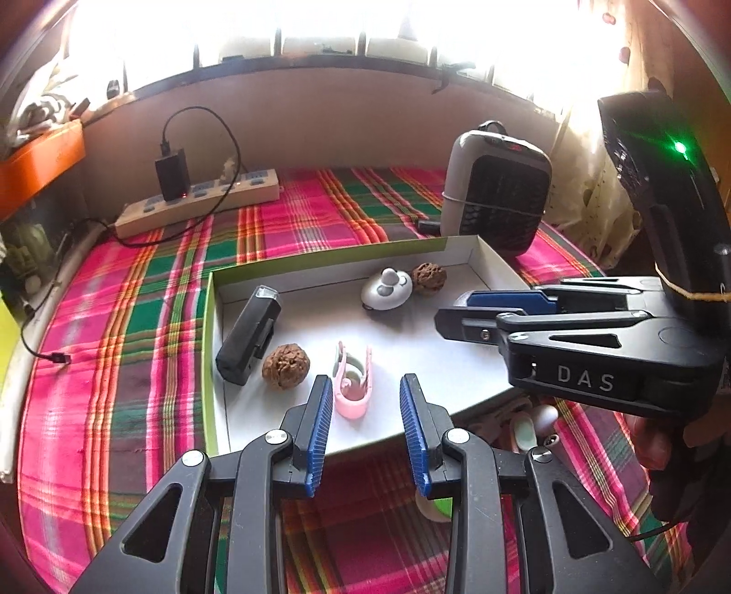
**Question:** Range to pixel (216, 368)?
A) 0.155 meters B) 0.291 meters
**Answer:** A)

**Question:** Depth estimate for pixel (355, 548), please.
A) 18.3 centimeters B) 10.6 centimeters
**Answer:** B)

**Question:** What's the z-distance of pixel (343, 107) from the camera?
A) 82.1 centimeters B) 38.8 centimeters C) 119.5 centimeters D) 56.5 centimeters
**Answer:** B)

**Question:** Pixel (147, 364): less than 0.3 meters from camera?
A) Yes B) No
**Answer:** A)

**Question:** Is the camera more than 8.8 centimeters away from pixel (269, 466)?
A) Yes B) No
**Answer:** B)

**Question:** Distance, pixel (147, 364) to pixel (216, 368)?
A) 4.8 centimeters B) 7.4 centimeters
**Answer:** B)

